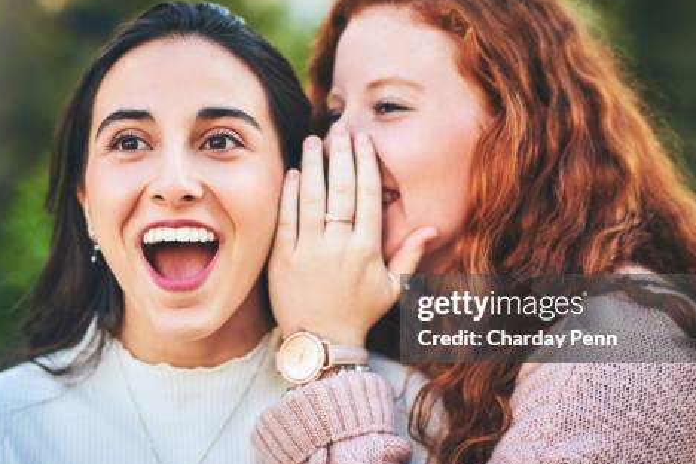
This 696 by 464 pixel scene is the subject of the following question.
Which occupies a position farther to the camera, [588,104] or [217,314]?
[588,104]

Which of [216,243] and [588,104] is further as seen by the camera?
[588,104]

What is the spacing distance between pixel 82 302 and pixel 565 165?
1.63m

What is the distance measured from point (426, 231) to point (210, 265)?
72 cm

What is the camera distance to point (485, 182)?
9.55 feet

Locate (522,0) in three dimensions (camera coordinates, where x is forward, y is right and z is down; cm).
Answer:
(313, 59, -78)

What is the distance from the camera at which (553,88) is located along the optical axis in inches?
121

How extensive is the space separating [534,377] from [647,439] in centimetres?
36

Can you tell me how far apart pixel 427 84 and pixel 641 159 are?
0.87 m

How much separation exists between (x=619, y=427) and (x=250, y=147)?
4.10 feet

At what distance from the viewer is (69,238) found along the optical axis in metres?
2.98

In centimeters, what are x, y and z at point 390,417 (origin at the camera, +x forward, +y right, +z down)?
(253, 12, 51)

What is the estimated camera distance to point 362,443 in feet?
7.98

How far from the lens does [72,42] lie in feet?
34.4

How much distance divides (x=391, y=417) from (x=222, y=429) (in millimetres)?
512

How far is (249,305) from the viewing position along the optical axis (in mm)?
2884

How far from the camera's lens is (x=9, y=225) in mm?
6287

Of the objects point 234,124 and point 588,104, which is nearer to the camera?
point 234,124

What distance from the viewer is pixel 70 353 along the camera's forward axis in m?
2.86

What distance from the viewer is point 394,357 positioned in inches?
122

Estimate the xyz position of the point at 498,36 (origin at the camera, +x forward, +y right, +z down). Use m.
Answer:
(2.97, 0.49, -0.63)
